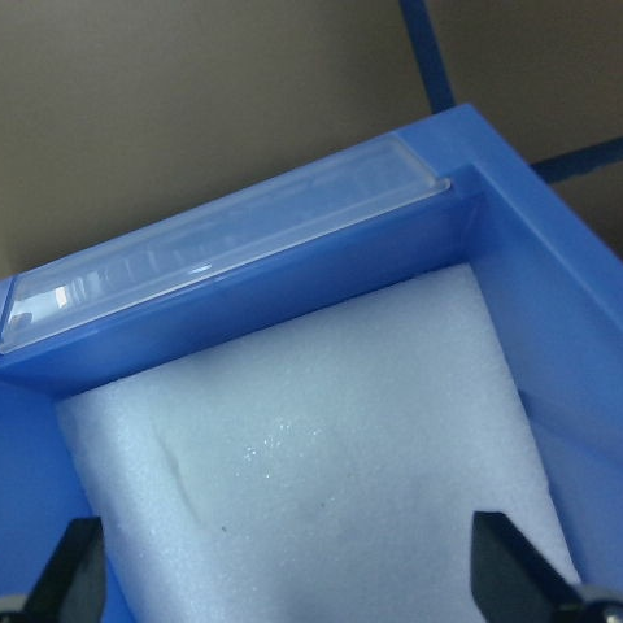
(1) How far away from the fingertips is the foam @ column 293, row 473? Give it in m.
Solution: 0.077 meters
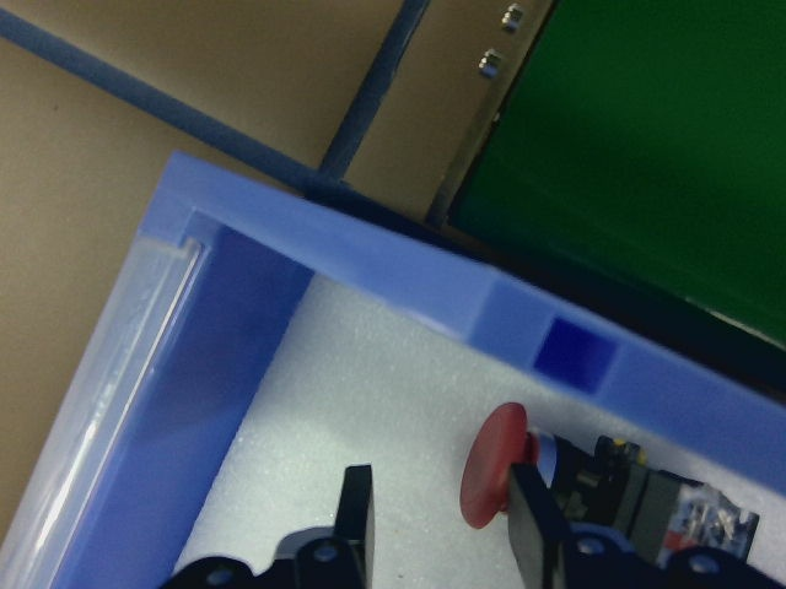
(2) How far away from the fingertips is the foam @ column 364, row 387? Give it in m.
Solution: 0.049 meters
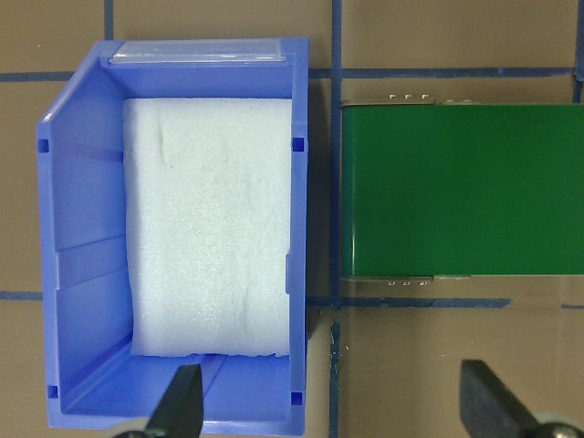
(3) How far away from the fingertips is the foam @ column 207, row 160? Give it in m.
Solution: 0.300 meters
